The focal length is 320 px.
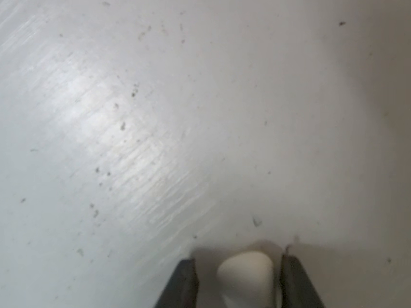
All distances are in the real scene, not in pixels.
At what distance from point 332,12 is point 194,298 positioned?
0.285 feet

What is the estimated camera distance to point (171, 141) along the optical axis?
97mm

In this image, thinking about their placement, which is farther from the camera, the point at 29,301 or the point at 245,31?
the point at 29,301

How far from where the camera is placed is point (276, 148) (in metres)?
0.095

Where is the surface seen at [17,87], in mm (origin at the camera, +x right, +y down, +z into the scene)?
(-54, -19, 97)

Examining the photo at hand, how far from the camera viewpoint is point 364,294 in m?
0.102

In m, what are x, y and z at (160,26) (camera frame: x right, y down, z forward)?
(-0.013, -0.034, 0.091)

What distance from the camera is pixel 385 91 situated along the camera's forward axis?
0.090 m

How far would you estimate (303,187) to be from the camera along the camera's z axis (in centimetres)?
9.7

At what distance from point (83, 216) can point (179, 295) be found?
0.038 meters

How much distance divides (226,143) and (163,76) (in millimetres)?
26

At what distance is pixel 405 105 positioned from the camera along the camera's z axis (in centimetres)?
9.0

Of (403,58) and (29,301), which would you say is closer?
(403,58)

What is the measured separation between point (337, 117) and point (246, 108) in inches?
1.06

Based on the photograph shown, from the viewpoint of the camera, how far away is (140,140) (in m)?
0.098

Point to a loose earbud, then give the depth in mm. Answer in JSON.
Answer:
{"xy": [245, 281], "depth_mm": 100}

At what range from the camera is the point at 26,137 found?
0.100 m
